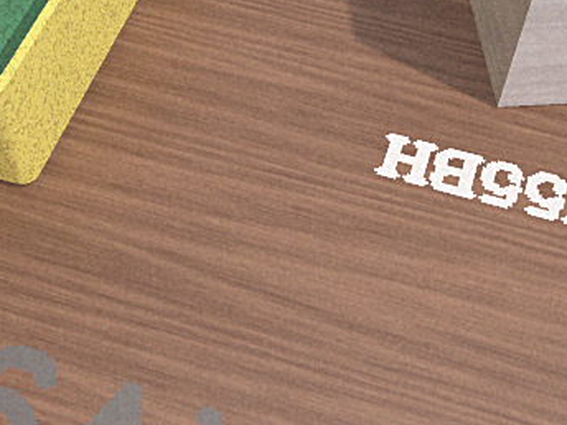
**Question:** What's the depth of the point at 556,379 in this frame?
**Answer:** about 16.4 cm

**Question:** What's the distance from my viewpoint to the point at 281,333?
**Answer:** about 16.8 cm

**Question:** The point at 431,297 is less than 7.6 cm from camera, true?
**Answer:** no

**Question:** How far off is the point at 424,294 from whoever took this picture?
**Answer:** about 17.3 cm

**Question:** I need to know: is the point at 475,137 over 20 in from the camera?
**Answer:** no

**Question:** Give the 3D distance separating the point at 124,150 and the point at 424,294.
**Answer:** about 6.8 cm

